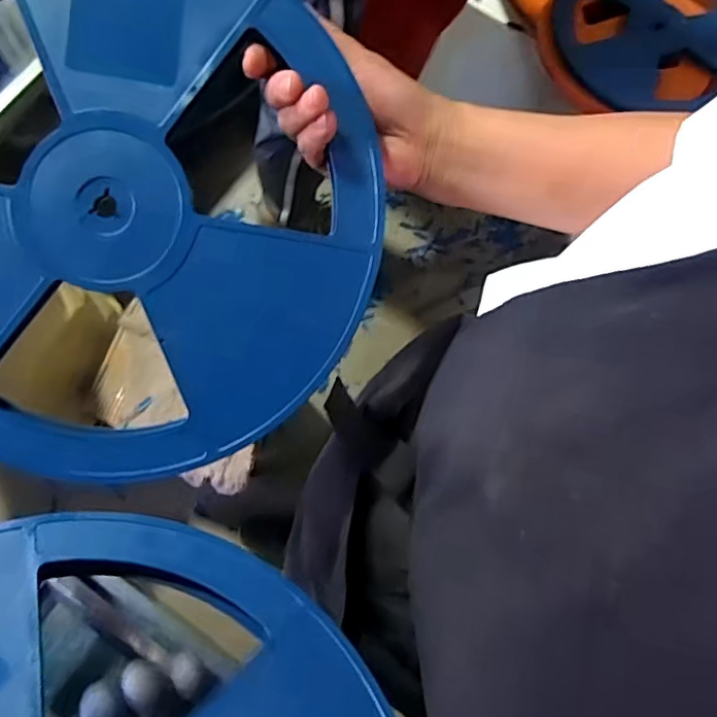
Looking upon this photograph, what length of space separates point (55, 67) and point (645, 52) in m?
0.93

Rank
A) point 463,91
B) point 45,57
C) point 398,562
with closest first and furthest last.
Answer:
1. point 45,57
2. point 398,562
3. point 463,91

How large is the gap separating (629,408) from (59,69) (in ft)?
1.10

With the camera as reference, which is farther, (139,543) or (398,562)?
(398,562)

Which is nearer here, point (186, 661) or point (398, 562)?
point (186, 661)

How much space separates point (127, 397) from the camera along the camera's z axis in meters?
1.00

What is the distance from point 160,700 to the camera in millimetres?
280

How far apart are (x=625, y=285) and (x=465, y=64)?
105.0cm

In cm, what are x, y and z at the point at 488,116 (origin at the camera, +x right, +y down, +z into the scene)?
(8.1, -15.4, 39.1)

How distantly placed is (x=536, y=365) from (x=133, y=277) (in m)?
0.23

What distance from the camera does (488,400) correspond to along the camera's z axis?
0.29 meters

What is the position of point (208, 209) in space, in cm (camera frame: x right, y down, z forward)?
(-34.7, -34.5, 135.7)

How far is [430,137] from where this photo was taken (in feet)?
1.25

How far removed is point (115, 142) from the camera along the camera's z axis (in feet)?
1.09

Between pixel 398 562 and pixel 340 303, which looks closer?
pixel 340 303

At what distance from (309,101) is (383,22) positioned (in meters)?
0.51

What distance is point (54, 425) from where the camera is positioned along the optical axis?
0.35m

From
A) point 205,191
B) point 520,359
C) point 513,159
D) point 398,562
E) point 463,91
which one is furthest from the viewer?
point 205,191

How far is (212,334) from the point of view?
1.192 ft

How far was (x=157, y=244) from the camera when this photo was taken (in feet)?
1.14

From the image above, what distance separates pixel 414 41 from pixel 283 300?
1.920 feet

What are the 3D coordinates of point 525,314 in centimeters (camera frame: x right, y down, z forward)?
(7.6, -2.1, 29.0)

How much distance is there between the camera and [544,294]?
0.957 ft
